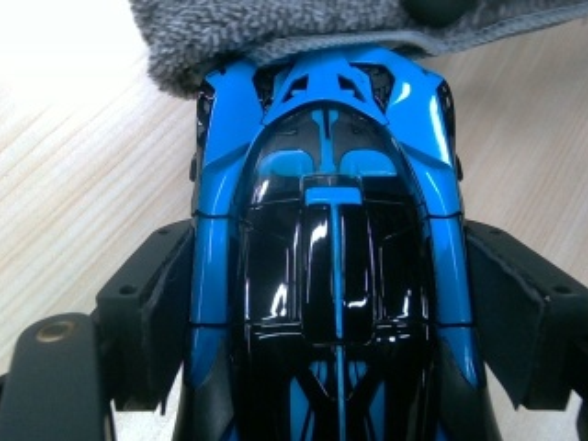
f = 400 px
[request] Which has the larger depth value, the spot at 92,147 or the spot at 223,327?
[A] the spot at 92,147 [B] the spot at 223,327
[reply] A
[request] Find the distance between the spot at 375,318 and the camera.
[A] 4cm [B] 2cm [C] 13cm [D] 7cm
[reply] D
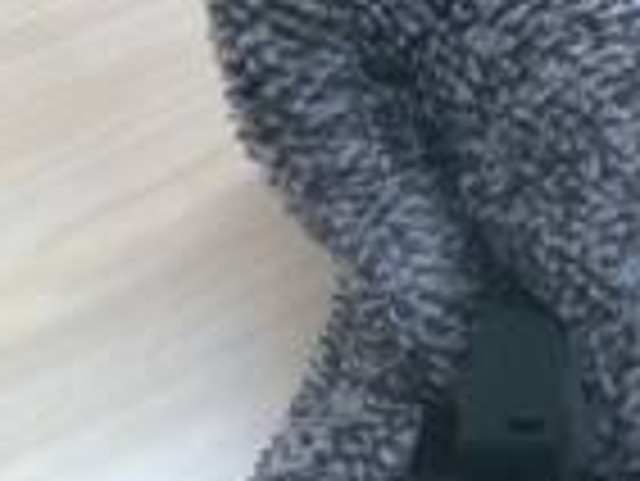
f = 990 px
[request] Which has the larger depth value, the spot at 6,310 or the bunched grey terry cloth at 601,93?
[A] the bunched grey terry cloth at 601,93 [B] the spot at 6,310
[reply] B
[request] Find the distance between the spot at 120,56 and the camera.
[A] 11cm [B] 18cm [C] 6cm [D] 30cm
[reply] B
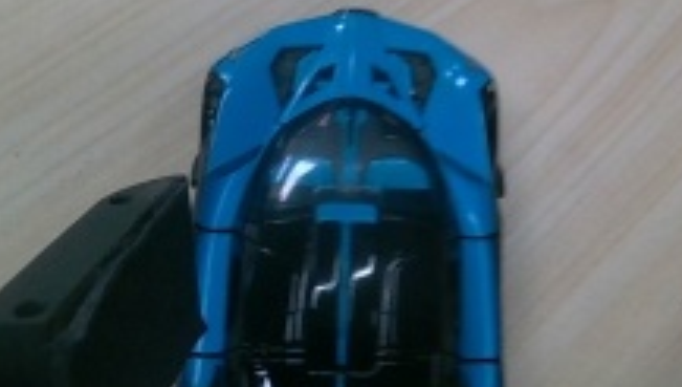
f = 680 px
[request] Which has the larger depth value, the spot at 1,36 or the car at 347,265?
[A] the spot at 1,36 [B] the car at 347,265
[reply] A
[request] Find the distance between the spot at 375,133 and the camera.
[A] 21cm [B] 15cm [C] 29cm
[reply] B
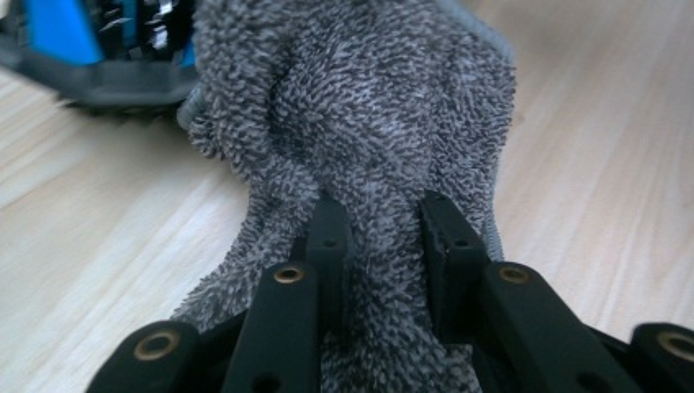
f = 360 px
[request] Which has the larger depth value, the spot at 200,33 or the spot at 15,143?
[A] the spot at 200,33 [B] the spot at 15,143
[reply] B
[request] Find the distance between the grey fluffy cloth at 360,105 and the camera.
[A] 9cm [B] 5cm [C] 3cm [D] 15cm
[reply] A
